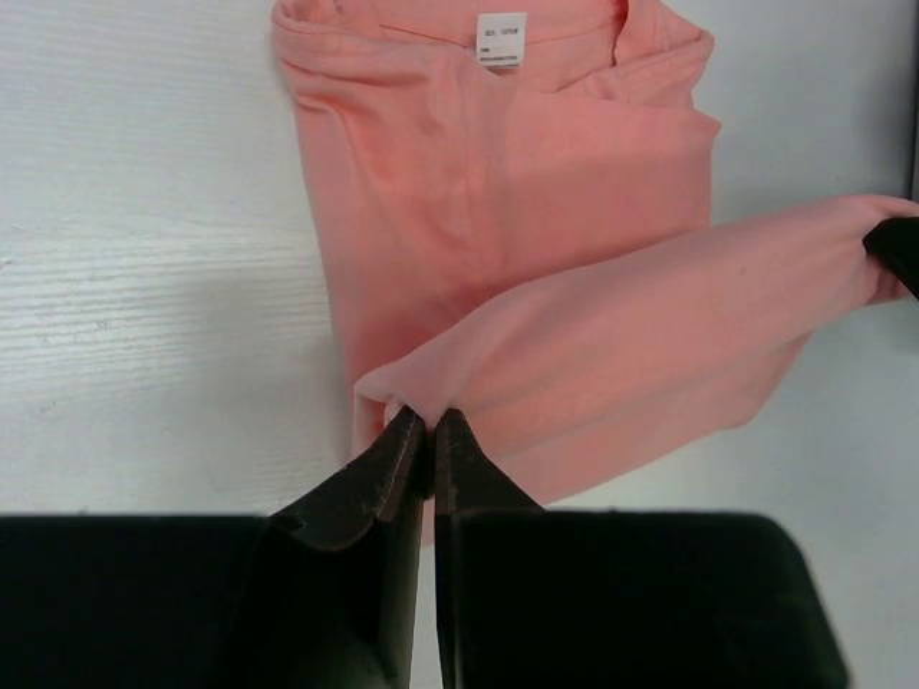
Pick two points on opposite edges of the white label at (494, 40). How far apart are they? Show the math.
Physical span ≈ 2.3 cm
Opposite edges: (477, 40), (524, 40)
Span in pixels = 524 - 477 = 47 px
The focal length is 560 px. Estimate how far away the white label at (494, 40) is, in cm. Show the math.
Depth = focal length · physical span / span in pixels = 560 · 2.3 / 47 = 27.4 cm
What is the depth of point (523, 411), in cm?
15.8
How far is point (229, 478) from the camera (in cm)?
24.9
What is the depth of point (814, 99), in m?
0.372
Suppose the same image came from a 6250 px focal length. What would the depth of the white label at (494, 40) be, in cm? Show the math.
Depth = focal length · physical span / span in pixels = 6250 · 2.3 / 47 = 305.9 cm
